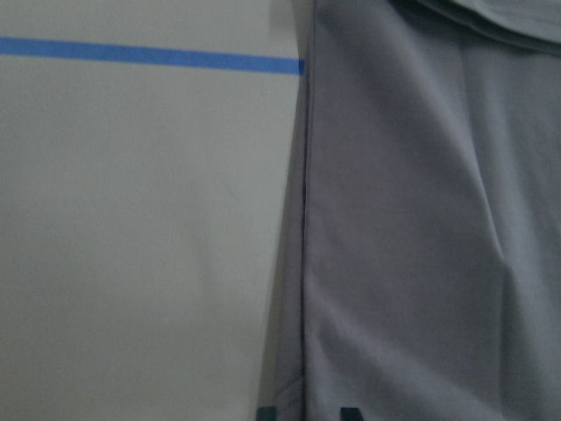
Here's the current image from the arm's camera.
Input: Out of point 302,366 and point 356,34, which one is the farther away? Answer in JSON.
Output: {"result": "point 356,34"}
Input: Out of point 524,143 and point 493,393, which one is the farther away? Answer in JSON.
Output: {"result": "point 524,143"}
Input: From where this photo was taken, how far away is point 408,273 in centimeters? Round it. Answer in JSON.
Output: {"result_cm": 21}
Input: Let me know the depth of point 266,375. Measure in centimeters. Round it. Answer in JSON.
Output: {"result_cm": 19}
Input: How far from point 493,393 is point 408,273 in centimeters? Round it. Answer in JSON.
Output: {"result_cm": 7}
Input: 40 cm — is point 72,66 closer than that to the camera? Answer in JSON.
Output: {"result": true}
